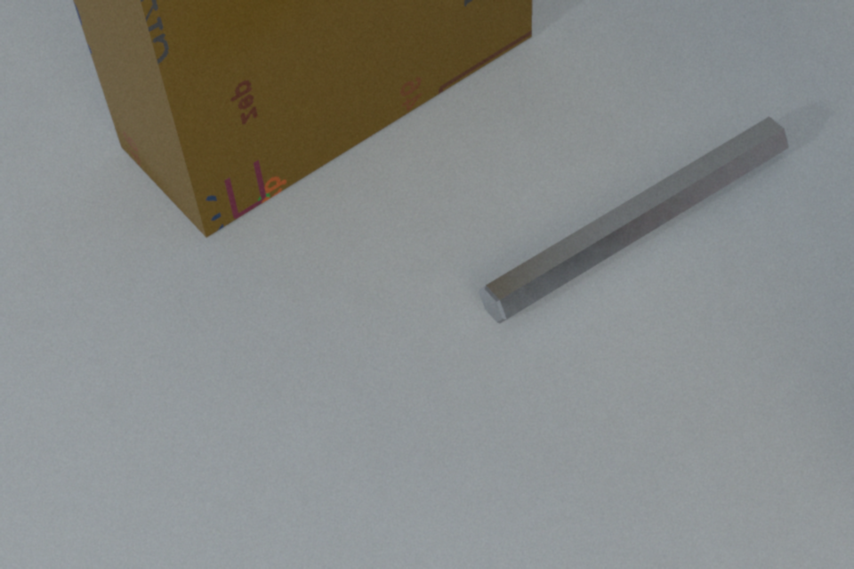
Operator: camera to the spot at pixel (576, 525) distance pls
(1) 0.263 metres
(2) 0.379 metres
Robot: 1
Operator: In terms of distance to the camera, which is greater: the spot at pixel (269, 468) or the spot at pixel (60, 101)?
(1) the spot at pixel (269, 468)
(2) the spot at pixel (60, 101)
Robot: 2
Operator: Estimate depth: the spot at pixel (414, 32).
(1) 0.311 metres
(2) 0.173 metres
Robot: 1
